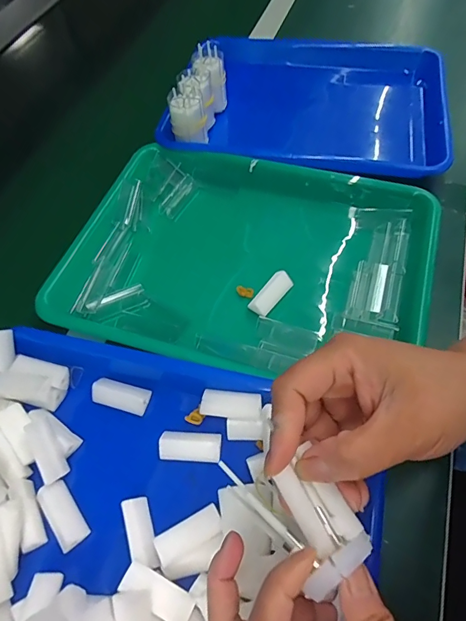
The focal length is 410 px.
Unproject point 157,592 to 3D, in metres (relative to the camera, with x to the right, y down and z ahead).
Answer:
(-0.045, 0.169, 0.244)

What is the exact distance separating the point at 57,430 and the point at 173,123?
1.133ft

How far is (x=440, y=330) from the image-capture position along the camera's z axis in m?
0.44

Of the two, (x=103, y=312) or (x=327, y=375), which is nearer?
(x=327, y=375)

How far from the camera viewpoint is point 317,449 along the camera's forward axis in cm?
18.8

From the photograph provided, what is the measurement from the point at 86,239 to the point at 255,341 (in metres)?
0.20

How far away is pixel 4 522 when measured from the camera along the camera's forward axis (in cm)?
26.6

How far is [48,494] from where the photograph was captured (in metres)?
0.29

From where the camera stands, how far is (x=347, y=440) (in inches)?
7.13

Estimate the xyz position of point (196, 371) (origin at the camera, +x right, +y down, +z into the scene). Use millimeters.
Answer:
(-29, 49, 324)

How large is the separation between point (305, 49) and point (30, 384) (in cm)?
55.7

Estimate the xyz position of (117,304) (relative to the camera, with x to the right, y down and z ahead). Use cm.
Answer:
(-10.7, -0.5, 38.0)

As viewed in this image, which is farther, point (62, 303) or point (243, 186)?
point (243, 186)

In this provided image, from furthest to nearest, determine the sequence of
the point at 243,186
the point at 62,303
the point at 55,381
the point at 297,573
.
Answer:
the point at 243,186
the point at 62,303
the point at 55,381
the point at 297,573

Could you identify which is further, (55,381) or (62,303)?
(62,303)

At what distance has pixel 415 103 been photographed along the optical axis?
0.57 meters

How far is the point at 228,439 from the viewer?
1.032 ft

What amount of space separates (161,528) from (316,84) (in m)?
0.62

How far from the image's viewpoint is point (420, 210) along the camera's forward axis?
414mm

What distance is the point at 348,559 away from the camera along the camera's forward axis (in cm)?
18.0

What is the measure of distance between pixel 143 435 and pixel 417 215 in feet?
1.11

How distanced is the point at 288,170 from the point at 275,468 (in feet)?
1.13

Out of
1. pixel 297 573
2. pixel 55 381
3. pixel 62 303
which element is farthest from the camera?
pixel 62 303
